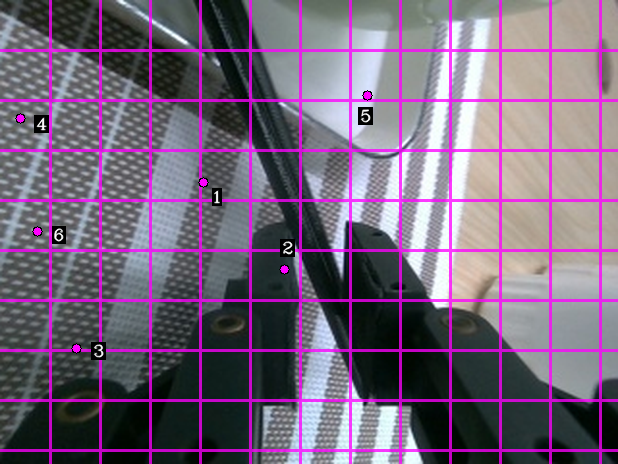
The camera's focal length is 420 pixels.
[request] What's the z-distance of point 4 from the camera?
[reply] about 0.082m
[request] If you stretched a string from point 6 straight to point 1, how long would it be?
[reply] about 0.042m
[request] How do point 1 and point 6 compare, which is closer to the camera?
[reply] point 6
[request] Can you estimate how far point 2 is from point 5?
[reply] about 0.097m
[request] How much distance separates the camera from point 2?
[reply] about 0.082m
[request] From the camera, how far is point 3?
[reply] about 0.090m
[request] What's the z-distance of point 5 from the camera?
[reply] about 0.156m
